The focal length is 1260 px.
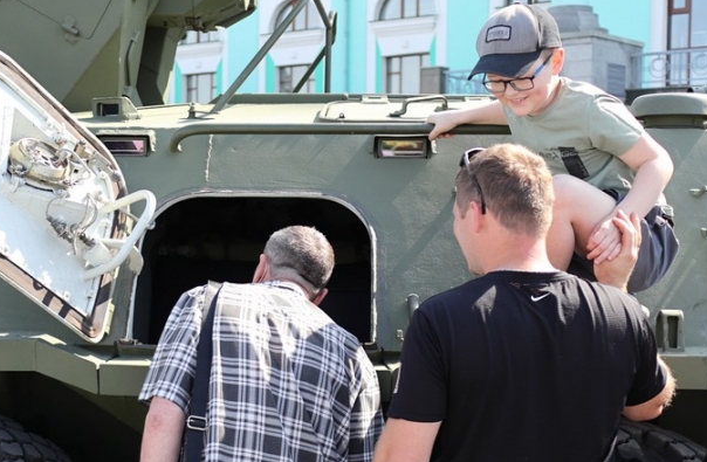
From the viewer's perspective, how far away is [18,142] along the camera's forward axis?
152 inches

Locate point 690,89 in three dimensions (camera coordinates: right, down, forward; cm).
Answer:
(151, -64, 578)

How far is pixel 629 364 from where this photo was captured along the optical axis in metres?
3.00

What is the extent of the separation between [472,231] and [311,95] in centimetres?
261

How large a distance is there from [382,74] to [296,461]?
2295cm

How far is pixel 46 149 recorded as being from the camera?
392 cm

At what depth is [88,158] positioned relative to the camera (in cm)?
408

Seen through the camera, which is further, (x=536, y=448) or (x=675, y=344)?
(x=675, y=344)

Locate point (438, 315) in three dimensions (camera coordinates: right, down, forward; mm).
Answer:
(193, 192, 2900)

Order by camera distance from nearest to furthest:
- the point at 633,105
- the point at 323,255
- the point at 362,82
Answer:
1. the point at 323,255
2. the point at 633,105
3. the point at 362,82

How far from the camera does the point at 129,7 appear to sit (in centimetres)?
545

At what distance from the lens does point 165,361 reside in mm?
3311

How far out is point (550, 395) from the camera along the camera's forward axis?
2.92 metres

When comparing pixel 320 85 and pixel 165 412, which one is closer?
pixel 165 412

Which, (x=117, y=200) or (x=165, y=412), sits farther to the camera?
(x=117, y=200)

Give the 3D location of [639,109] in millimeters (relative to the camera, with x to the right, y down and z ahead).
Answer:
(1023, -436, 4606)

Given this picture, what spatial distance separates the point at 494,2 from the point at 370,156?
2004 centimetres

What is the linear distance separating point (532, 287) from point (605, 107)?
94cm

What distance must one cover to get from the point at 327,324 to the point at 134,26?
2.67 meters

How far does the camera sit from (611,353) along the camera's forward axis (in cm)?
297

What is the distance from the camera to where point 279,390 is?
3224 mm

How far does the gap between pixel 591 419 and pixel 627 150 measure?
100cm

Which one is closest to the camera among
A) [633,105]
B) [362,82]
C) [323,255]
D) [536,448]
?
[536,448]
